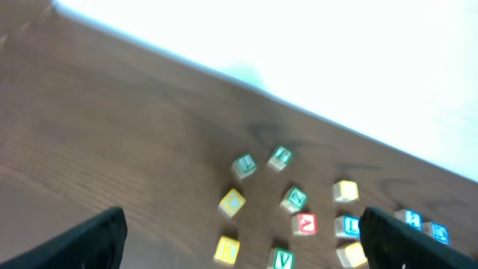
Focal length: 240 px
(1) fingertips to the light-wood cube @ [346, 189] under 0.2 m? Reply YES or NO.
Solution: NO
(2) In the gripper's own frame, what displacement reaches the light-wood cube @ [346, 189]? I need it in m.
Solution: right by 0.192 m, down by 0.212 m and forward by 0.284 m
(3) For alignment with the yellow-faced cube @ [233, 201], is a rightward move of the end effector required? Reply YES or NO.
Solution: NO
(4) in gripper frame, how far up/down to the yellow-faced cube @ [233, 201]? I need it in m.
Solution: down by 0.195 m
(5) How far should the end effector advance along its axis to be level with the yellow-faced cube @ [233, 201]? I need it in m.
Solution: 0.233 m
